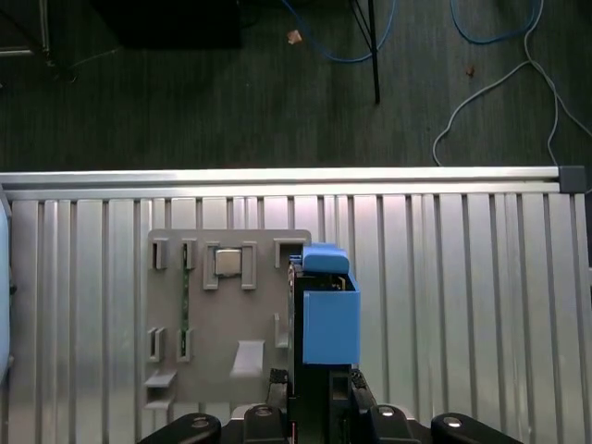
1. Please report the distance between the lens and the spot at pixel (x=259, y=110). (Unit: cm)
Roughly 130.9 cm.
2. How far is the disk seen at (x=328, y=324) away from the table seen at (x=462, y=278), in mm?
Roughly 425 mm.
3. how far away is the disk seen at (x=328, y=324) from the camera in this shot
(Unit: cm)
Roughly 12.3 cm.
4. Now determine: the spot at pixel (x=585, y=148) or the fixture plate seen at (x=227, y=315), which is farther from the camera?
The spot at pixel (x=585, y=148).
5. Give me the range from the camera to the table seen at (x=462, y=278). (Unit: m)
Roughly 0.489 m.
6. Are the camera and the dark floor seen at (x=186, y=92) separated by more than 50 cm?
Yes.
